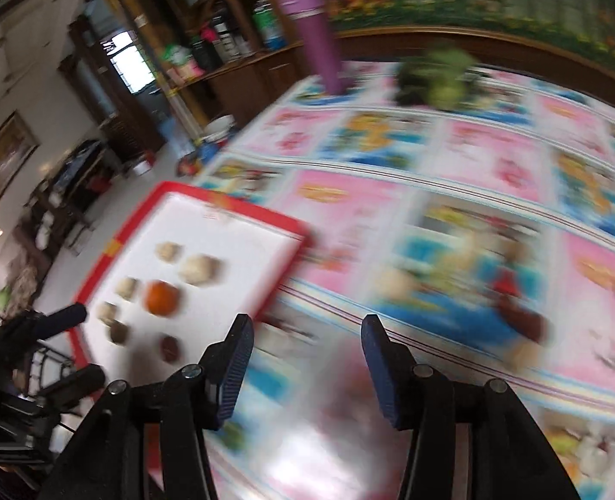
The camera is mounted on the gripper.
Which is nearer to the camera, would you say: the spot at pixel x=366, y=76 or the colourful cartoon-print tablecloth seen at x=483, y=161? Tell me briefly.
The colourful cartoon-print tablecloth seen at x=483, y=161 is the nearer one.
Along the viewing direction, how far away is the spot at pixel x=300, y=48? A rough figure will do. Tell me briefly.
Roughly 1.06 metres.
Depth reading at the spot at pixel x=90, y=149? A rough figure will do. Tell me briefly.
About 2.37 metres from the camera.
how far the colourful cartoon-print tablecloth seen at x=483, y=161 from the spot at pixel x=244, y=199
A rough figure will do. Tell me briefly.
It's about 0.27 metres.
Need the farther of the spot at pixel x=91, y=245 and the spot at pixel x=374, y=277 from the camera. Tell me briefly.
That's the spot at pixel x=91, y=245.
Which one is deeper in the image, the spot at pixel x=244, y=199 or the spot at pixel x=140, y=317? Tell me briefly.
The spot at pixel x=244, y=199 is the farther one.
